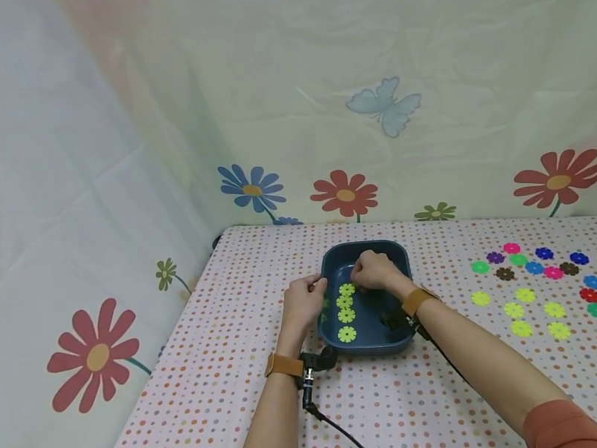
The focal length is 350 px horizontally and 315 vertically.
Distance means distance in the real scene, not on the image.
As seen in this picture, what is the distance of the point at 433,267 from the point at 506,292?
0.14m

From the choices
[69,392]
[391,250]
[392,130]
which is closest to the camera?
[69,392]

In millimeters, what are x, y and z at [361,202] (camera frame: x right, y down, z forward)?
(145, -55, 792)

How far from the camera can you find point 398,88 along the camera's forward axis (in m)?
0.56

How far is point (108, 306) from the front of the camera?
1.985 ft

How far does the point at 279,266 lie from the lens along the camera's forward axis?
0.80 m

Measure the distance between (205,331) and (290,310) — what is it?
0.24 m

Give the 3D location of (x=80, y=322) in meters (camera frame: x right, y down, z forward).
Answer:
(-0.312, 0.159, 0.557)

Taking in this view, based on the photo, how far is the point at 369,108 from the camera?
59.2 centimetres

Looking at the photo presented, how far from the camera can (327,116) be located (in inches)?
24.56

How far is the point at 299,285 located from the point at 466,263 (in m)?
0.35

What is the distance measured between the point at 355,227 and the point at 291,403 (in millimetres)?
468

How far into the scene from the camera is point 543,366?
1.651 ft

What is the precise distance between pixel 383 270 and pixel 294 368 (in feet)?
0.69

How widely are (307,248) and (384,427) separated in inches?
16.99

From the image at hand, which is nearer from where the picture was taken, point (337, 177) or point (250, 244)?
point (337, 177)

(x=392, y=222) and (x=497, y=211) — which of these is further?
(x=392, y=222)

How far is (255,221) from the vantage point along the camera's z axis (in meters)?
0.92

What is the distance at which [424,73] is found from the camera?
1.738ft

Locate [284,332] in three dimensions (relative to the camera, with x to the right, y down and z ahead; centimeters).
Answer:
(-1.9, 18.0, 53.4)

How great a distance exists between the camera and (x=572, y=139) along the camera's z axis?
0.57m

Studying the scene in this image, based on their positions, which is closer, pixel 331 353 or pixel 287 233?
pixel 331 353

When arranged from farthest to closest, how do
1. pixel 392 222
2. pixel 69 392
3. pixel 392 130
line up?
pixel 392 222, pixel 392 130, pixel 69 392
